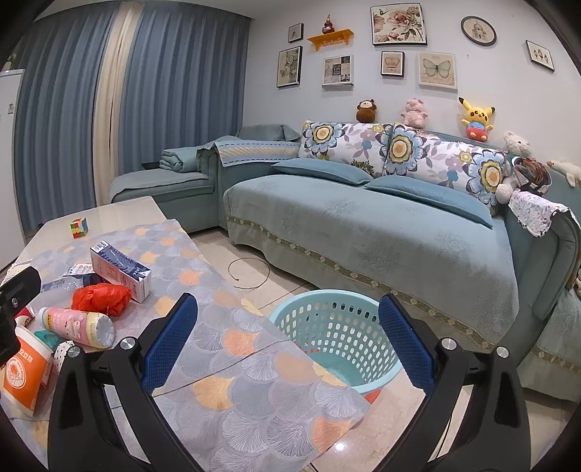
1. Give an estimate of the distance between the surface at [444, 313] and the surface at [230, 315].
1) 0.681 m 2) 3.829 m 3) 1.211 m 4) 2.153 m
1
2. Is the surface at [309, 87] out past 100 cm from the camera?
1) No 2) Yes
2
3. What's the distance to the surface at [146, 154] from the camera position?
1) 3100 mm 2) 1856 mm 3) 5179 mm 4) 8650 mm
2
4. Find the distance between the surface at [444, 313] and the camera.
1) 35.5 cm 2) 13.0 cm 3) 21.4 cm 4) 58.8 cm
4
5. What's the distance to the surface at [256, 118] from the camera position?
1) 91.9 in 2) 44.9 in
1
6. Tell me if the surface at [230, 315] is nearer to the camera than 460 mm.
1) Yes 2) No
1
